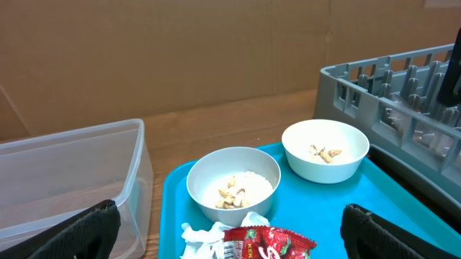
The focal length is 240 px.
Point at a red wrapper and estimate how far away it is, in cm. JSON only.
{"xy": [252, 242], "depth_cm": 19.4}
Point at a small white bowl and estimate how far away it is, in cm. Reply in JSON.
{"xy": [332, 134], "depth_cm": 38.8}
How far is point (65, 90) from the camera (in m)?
0.557
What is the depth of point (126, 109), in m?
0.601
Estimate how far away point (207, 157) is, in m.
0.340
